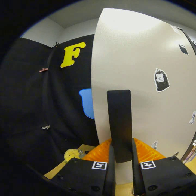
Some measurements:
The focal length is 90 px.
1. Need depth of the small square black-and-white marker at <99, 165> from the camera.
about 6.3 cm
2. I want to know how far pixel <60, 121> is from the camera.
about 81.3 cm
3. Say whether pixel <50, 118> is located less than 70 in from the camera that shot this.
yes
